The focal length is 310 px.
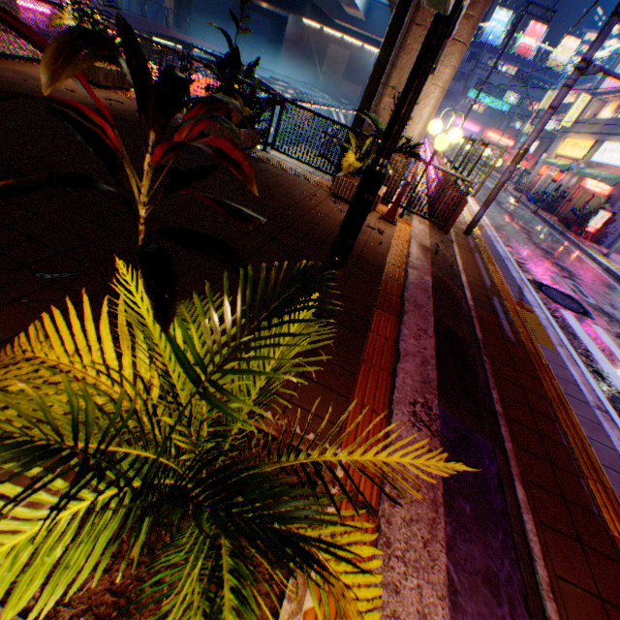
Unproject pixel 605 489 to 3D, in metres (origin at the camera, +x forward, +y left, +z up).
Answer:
(2.91, -2.77, -1.68)

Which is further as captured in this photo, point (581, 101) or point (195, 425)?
point (581, 101)

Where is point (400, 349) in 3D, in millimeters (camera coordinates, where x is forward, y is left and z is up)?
(3139, -917, -397)

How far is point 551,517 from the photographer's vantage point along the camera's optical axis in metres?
2.47

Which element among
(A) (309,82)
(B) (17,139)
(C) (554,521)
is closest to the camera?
(C) (554,521)

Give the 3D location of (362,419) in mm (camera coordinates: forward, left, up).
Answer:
(2344, -399, -831)

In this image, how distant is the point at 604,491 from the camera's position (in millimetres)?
2889

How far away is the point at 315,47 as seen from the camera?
40.9 m

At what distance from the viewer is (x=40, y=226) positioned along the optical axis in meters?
2.84

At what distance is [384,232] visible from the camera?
20.1 feet

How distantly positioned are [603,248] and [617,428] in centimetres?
2026

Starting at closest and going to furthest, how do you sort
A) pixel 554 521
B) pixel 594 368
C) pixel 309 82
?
pixel 554 521
pixel 594 368
pixel 309 82

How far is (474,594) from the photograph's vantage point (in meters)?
1.70

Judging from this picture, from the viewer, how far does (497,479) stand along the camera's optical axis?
2.50 m

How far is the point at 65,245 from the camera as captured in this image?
108 inches

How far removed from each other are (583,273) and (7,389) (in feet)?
51.3

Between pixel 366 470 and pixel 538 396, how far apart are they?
2946 millimetres

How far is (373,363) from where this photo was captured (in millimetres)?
2893

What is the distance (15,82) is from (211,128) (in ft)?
11.2

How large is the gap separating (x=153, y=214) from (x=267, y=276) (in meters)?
1.59

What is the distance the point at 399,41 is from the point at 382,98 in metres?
1.07

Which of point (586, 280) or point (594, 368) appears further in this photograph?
point (586, 280)

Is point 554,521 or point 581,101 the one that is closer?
point 554,521
